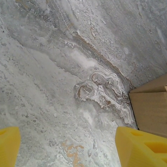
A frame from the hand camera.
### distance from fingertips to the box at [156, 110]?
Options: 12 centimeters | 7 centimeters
12 centimeters

